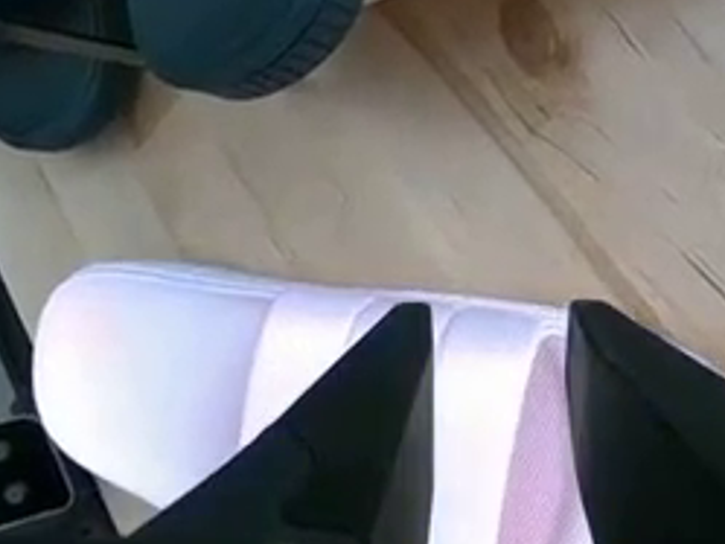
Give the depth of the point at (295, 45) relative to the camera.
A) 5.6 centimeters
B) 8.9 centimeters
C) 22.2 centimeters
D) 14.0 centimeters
C
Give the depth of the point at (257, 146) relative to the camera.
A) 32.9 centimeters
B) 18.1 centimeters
A
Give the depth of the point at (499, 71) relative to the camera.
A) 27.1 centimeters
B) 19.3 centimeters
A
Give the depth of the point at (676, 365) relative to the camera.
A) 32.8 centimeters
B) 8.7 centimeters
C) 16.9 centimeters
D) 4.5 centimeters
B
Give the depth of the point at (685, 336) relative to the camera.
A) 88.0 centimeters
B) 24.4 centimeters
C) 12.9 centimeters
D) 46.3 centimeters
B
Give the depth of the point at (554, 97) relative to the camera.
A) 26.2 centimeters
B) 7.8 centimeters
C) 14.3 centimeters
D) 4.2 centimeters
A
